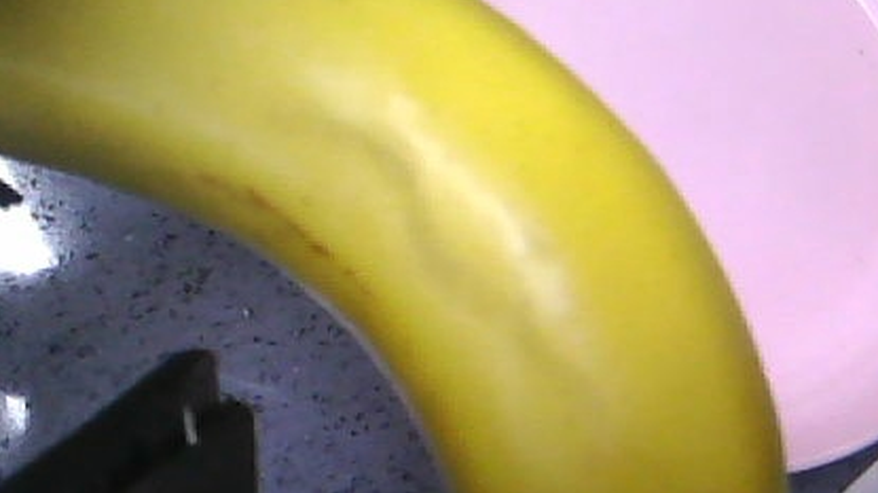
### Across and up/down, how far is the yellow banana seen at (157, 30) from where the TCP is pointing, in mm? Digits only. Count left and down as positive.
44, -43

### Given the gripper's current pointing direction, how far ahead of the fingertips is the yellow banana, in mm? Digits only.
8

